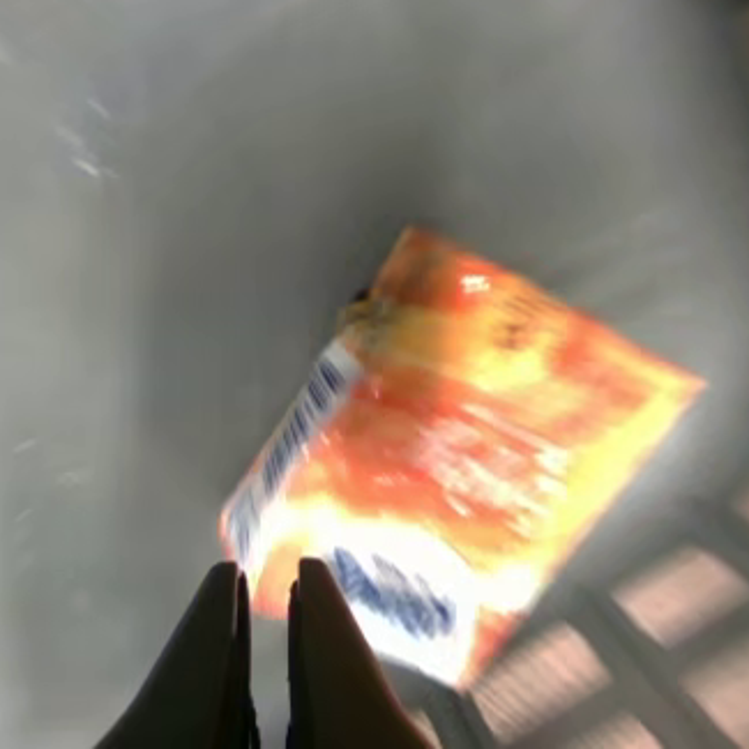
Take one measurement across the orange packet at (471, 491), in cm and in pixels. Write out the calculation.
Physical span ≈ 5.6 cm
Edges: (300, 387), (572, 553)
Apparent span = √((572 − 300)² + (553 − 387)²) = 319 px
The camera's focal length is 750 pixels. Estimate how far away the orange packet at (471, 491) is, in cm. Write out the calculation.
Depth = focal length × physical span / apparent span = 750 × 5.6 / 319 = 13.2 cm
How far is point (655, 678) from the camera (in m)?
0.14
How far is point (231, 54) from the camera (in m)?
0.13
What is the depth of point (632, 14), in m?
0.13
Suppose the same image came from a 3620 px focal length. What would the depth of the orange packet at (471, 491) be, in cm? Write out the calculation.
Depth = focal length × physical span / apparent span = 3620 × 5.6 / 319 = 63.5 cm
